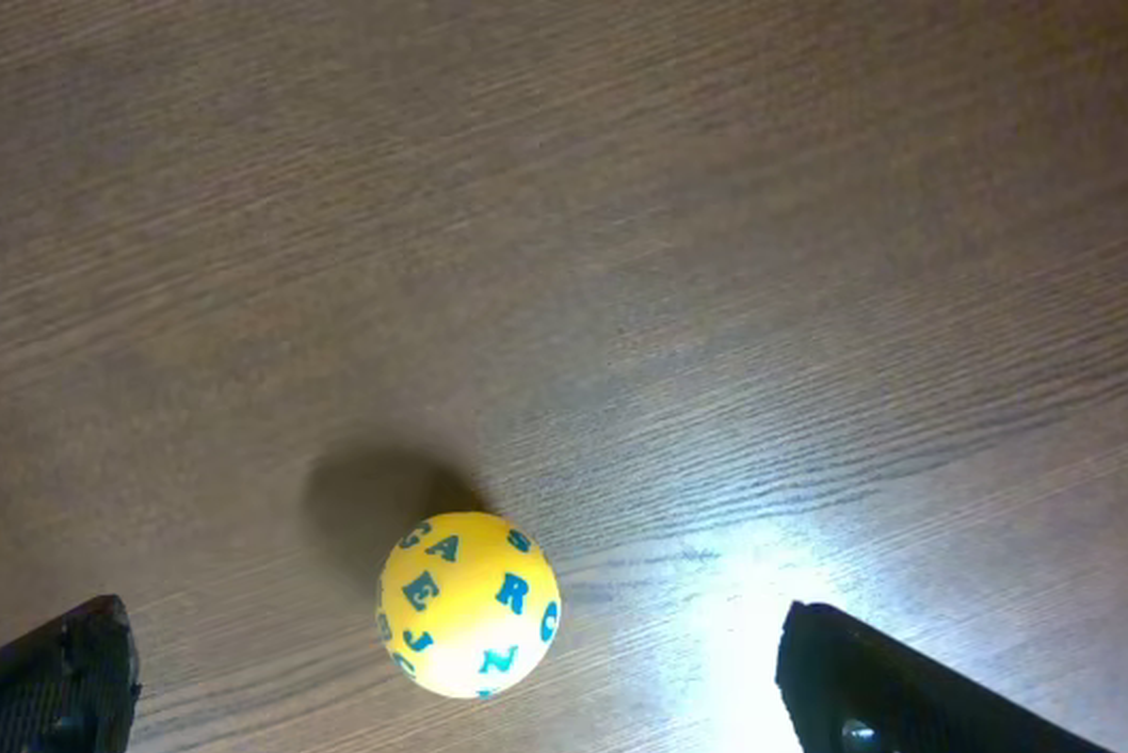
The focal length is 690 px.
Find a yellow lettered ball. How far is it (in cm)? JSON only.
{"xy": [468, 598], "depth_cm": 22.7}
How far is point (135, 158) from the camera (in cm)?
25.2
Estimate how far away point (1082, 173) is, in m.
0.290
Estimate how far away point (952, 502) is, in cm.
30.7
